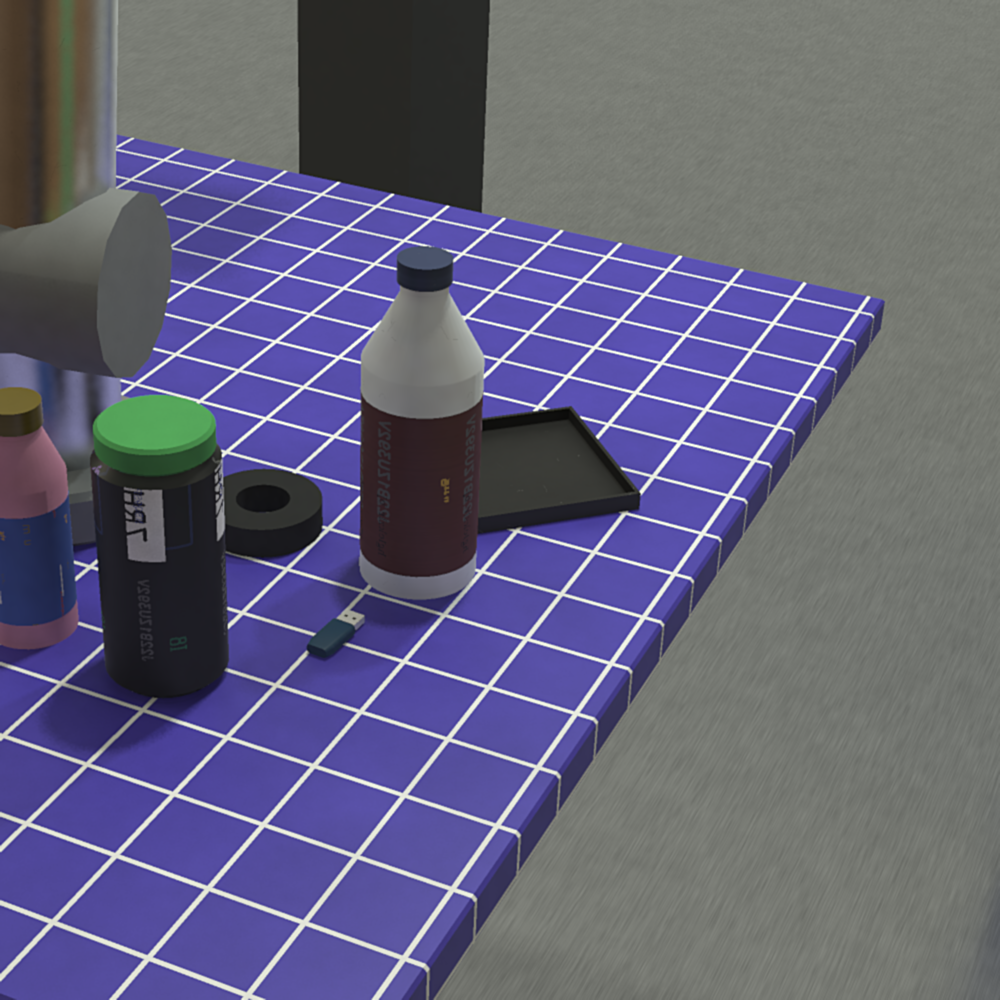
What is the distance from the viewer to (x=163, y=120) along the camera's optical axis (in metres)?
4.326

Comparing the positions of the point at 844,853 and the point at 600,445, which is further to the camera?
the point at 844,853

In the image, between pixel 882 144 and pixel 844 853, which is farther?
pixel 882 144

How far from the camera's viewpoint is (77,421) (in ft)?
3.747

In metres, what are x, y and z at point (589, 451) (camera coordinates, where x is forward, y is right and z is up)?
(1.266, 0.057, 0.031)

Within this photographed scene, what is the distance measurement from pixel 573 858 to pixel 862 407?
4.131ft

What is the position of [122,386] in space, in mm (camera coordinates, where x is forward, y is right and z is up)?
(1322, -251, 75)

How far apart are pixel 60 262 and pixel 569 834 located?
1424 mm

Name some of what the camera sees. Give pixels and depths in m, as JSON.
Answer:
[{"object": "bottle", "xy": [420, 437], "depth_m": 1.066}, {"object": "plug", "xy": [335, 634], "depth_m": 1.074}]

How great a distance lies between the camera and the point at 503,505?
120.5 centimetres

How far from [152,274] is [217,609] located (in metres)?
0.230

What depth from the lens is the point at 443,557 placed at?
110.9 centimetres

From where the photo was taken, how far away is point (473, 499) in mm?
1108

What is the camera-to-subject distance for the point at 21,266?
3.533 ft

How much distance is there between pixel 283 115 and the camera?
4382 millimetres

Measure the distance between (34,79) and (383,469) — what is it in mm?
277

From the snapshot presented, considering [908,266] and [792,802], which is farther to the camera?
[908,266]

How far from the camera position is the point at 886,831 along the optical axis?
7.830ft
